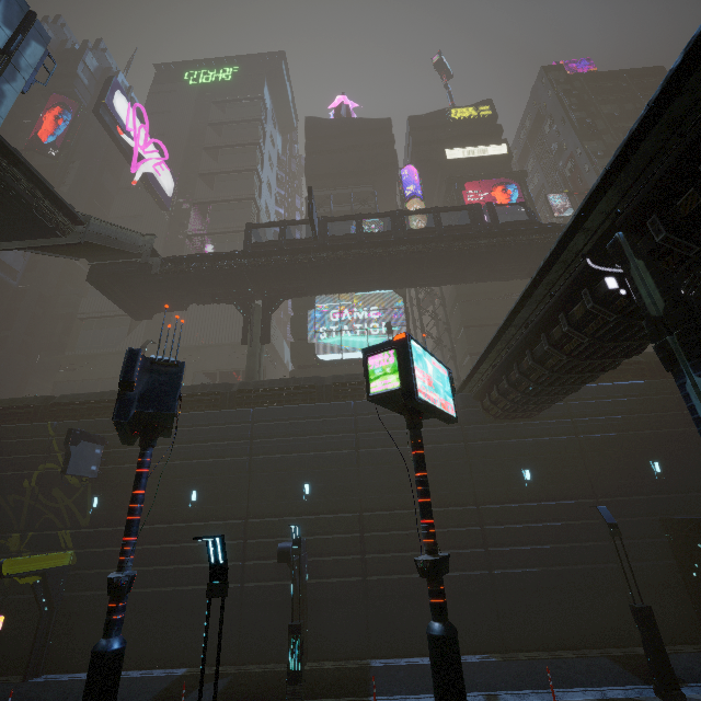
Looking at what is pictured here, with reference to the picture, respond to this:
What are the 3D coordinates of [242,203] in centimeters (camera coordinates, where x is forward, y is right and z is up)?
(5028, -1548, 2113)

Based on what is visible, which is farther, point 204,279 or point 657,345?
point 204,279

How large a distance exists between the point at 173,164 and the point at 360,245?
146 ft

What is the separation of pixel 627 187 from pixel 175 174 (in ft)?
197

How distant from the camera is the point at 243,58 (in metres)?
65.4

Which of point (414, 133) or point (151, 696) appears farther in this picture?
point (414, 133)

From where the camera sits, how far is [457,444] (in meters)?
19.2

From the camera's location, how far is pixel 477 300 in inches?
1452

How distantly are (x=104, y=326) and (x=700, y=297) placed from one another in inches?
2032

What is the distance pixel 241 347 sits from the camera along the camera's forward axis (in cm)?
4041

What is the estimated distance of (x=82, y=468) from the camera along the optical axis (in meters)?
18.4

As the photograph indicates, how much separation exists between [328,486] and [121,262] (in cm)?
2260

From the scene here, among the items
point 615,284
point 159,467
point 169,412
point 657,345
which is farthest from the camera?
point 159,467

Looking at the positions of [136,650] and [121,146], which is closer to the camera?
[136,650]

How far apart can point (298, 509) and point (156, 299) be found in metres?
21.7

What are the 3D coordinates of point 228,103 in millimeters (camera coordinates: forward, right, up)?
(60688, -21146, 42766)

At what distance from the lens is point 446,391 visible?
8742 mm

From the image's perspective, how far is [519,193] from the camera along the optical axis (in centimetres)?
3878

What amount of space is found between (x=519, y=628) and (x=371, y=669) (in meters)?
6.93

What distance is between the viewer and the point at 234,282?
28000mm

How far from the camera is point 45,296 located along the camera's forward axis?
46.8 metres

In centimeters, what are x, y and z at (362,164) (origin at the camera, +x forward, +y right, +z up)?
(4472, 147, 2369)

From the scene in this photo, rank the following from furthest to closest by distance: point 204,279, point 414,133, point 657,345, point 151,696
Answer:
1. point 414,133
2. point 204,279
3. point 151,696
4. point 657,345
